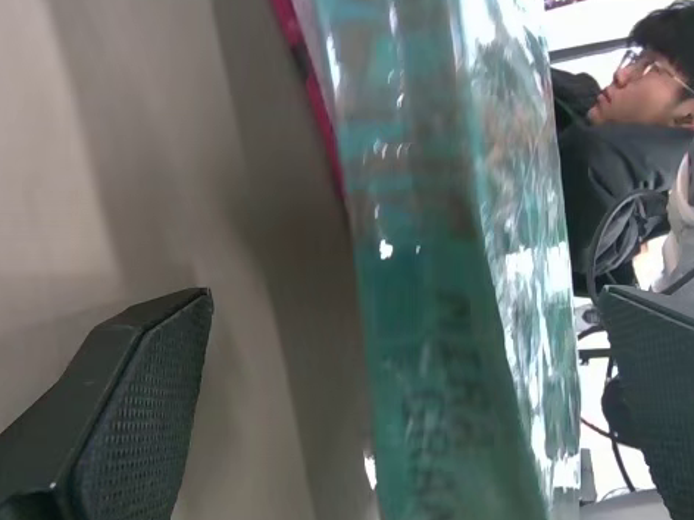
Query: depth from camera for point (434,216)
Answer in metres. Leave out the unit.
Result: 0.071
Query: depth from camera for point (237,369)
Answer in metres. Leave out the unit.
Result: 0.108
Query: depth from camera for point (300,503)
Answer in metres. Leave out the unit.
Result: 0.120
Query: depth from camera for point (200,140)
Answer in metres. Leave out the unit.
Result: 0.109
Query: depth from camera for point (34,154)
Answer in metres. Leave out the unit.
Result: 0.080
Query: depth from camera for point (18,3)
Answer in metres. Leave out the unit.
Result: 0.081
